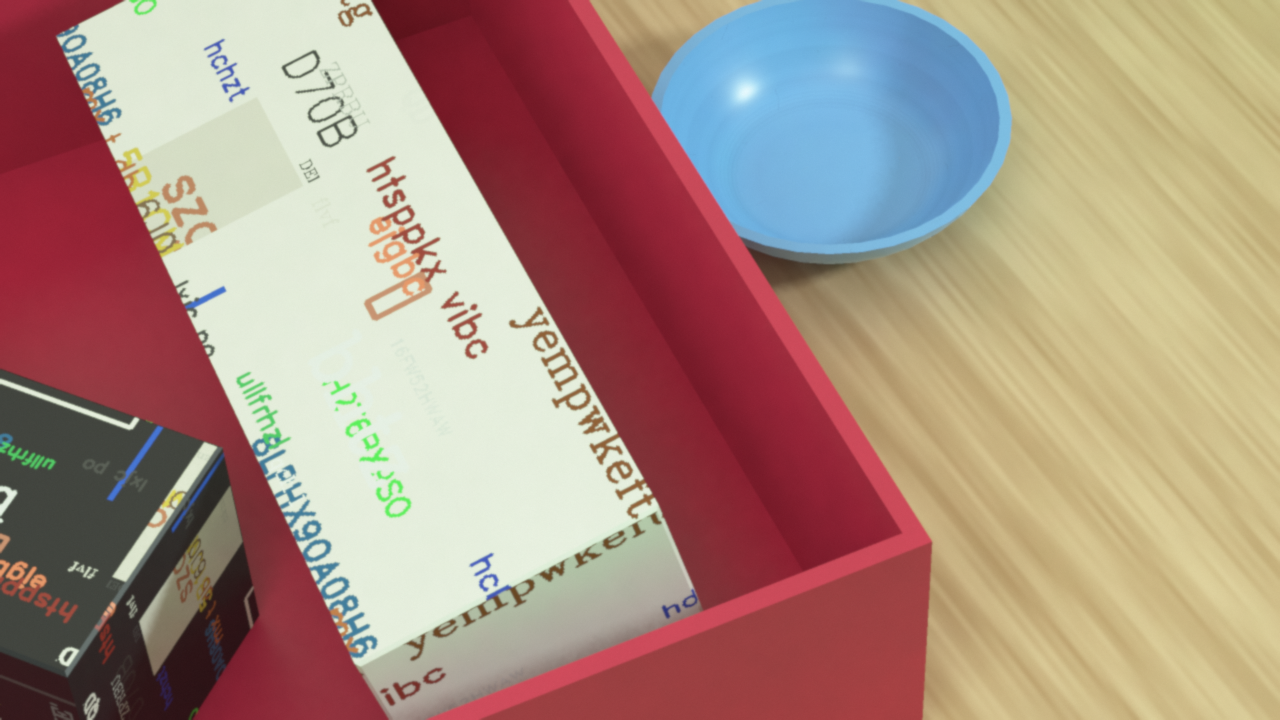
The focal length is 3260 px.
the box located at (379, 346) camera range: 0.708 m
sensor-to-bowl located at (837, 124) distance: 0.846 m
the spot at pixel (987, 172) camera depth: 0.805 m
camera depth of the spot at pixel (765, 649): 0.675 m
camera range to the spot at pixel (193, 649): 0.724 m
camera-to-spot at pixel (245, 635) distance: 0.750 m
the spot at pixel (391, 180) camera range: 0.734 m
